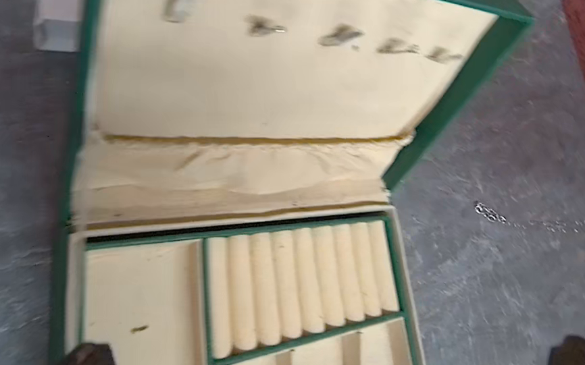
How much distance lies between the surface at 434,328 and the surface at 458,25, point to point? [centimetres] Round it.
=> ~28 centimetres
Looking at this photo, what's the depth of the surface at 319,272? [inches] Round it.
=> ~13 inches
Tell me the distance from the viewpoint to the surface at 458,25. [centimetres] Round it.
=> ~25 centimetres
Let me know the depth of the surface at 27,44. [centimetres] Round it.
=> ~31 centimetres
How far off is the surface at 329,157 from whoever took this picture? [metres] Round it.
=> ~0.31 metres
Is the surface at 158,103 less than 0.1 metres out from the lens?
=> No
